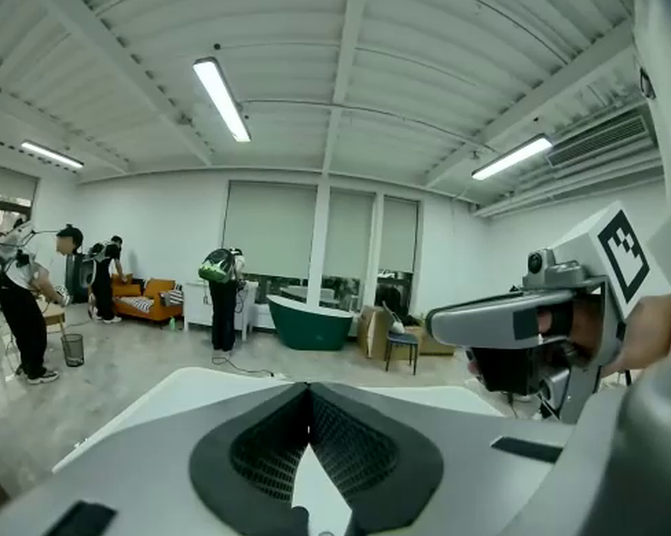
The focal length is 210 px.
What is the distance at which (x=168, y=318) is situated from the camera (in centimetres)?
253.9

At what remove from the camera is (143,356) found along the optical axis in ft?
4.853

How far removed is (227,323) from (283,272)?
1.384 m

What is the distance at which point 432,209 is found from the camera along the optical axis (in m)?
3.566

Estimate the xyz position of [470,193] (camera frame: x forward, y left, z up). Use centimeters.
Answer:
(340.0, -244.1, 135.1)

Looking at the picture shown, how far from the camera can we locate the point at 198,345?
207.7 centimetres

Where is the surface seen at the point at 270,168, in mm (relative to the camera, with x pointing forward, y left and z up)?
(3005, 985, 1584)

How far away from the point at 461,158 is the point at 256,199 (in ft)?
10.010

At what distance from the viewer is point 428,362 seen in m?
2.660

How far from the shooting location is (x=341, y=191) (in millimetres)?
3465

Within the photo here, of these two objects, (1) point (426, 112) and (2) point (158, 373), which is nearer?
(2) point (158, 373)

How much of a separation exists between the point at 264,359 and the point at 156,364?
1157mm

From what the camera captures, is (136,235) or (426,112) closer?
(426,112)

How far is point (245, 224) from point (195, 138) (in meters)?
1.518

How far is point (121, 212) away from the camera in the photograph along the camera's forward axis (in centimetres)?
271.4

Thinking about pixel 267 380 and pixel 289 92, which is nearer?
pixel 267 380

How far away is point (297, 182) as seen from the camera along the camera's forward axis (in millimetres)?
3263

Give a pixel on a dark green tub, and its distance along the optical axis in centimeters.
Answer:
(310,320), 252.0 centimeters
